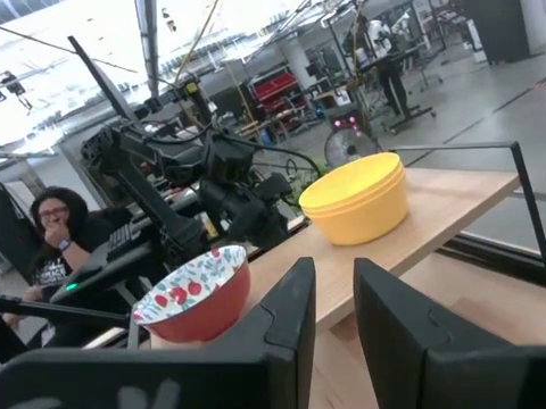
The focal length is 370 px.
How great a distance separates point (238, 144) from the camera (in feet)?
1.916

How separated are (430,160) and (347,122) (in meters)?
1.447

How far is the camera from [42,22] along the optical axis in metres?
3.458

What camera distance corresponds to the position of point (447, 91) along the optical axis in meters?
4.962

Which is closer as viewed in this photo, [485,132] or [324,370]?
[324,370]

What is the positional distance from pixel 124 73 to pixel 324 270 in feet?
13.120

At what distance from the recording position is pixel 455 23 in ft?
15.205

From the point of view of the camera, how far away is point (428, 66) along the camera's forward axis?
185.66 inches

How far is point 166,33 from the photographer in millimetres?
4025

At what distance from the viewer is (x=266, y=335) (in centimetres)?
6.2

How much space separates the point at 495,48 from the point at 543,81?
1.101 metres

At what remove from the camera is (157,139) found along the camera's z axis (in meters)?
0.681

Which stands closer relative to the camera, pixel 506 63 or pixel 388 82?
pixel 388 82

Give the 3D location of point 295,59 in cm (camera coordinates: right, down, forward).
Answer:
(27.1, -172.7, 438.9)

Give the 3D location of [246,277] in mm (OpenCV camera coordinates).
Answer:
(-25, 69, 351)

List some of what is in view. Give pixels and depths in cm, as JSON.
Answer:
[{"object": "yellow bowl", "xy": [363, 193], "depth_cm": 35.1}]

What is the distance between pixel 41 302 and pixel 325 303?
2.112 ft

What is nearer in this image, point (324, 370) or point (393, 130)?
point (324, 370)
